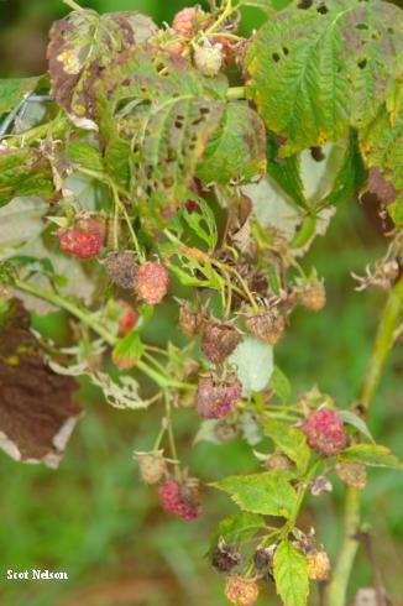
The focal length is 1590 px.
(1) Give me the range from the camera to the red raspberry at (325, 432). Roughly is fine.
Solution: I'd estimate 0.66 m.
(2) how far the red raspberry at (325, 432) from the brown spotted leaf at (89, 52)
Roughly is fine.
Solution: I get 0.19 m.
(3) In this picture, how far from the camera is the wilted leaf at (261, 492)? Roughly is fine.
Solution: The camera is 0.64 m from the wilted leaf at (261, 492).
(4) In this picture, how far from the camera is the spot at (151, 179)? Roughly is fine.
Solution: I'd estimate 0.57 m.
